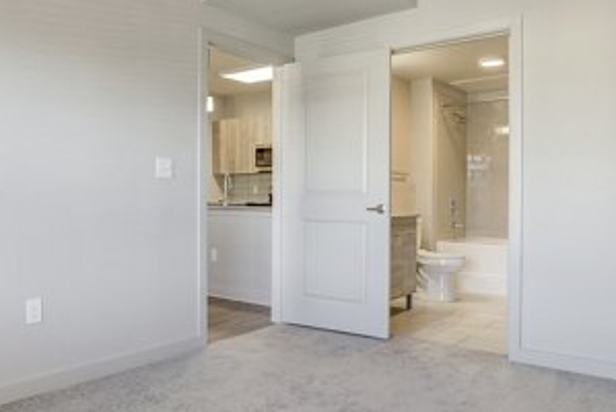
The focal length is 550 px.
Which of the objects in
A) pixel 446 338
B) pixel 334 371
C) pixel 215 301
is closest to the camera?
pixel 334 371

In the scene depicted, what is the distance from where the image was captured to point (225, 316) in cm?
471

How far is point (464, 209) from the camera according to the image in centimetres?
752

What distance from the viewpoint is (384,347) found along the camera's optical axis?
3.84 m

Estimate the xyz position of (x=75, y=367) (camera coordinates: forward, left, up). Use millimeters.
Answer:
(2898, 1273, -881)

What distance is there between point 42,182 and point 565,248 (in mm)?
2972

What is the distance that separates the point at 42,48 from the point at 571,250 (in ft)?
10.3

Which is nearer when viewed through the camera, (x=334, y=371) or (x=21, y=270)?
(x=21, y=270)

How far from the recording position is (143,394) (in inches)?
110

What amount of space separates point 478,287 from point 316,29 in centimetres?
349

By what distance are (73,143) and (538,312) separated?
9.48 ft

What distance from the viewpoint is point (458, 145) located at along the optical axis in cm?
742

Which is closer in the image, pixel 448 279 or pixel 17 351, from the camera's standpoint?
pixel 17 351

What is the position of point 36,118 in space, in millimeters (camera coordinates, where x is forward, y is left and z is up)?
(2711, 1397, 447)

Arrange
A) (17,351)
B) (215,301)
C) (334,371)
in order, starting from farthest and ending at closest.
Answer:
(215,301) → (334,371) → (17,351)

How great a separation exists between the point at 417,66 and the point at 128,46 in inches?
153

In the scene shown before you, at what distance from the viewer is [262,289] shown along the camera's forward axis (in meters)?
5.25

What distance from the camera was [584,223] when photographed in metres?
3.34

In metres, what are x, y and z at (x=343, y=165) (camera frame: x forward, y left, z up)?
(4.17, -0.24, 0.30)

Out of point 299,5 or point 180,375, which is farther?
point 299,5

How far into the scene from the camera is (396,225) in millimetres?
4969

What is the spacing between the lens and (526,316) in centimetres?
351

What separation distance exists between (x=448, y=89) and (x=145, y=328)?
17.1ft
